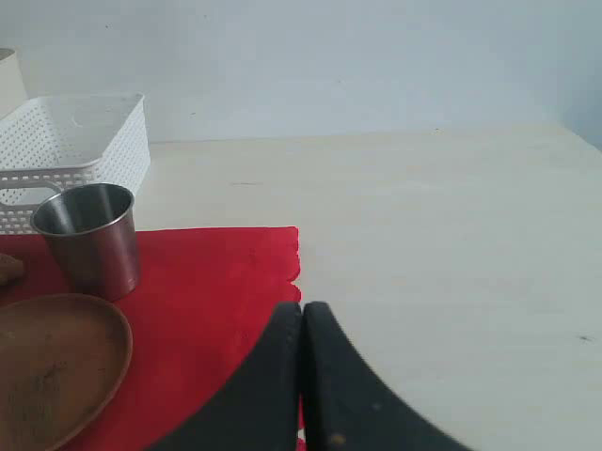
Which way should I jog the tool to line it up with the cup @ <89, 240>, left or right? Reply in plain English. The cup @ <89, 240> is positioned to the gripper's left.
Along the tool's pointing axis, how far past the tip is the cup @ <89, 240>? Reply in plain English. The approach-axis offset between the TCP and the cup @ <89, 240> is 221 mm.
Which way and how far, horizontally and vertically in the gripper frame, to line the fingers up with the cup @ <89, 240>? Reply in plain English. To center the cup @ <89, 240> on the tool axis, the gripper moves 156 mm to the left and 72 mm down.
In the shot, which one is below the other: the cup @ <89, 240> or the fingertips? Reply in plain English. In the shot, the fingertips are below the cup @ <89, 240>.
